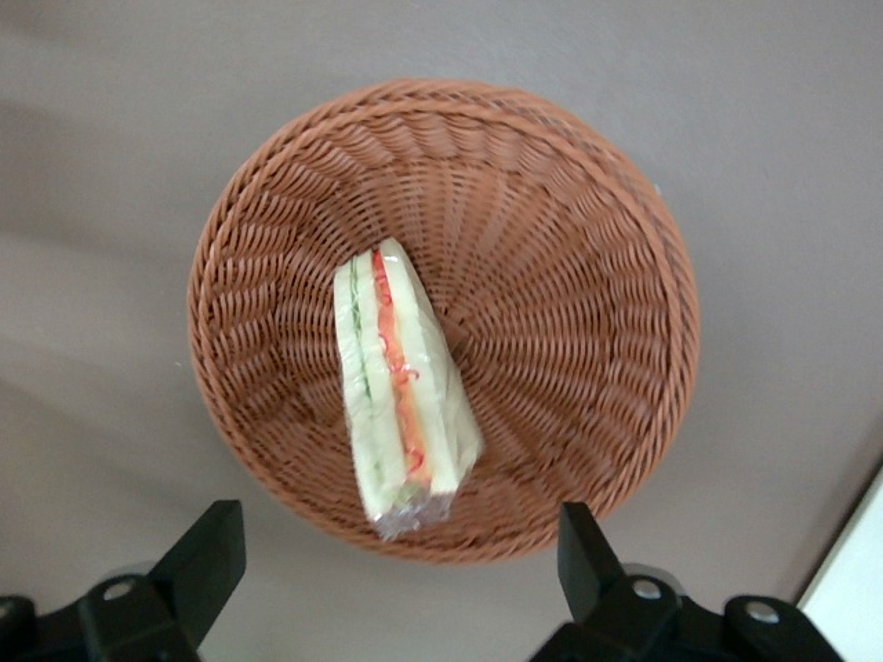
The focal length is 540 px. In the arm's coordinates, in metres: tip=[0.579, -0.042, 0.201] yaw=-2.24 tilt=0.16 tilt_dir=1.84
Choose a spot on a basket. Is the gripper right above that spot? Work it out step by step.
Basket: pixel (580, 276)
Spot straight below the gripper: (441, 374)
Offset right in the picture ≈ 0.078 m
Offset up in the picture ≈ 0.038 m
Picture right, in the arm's axes = (cos(yaw), sin(yaw)) = (cos(-2.24), sin(-2.24)) = (-0.620, -0.784)
Picture up, in the arm's axes = (-sin(yaw), cos(yaw)) = (0.784, -0.620)
Move = offset right · picture right + offset up · picture up = 0.078 · (-0.620, -0.784) + 0.038 · (0.784, -0.620) = (-0.019, -0.085) m
Goal = tip + move = (0.579, -0.042) + (-0.019, -0.085) = (0.560, -0.127) m
Distance to move = √((-0.019)² + (-0.085)²) = 0.087 m
Lined up (within 0.02 m)? 0.087 ≥ 0.02, so no
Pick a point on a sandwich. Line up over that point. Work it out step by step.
Sandwich: pixel (399, 393)
Spot straight below the gripper: (441, 374)
Offset right in the picture ≈ -0.021 m
Offset up in the picture ≈ -0.008 m
Picture right, in the arm's axes = (cos(yaw), sin(yaw)) = (cos(-2.24), sin(-2.24)) = (-0.620, -0.784)
Picture up, in the arm's axes = (-sin(yaw), cos(yaw)) = (0.784, -0.620)
Move = offset right · picture right + offset up · picture up = -0.021 · (-0.620, -0.784) + (-0.008) · (0.784, -0.620) = (0.007, 0.021) m
Goal = tip + move = (0.579, -0.042) + (0.007, 0.021) = (0.586, -0.021) m
Distance to move = √(0.007² + 0.021²) = 0.022 m
Lined up to begin with (within 0.02 m)? 0.022 ≥ 0.02, so no
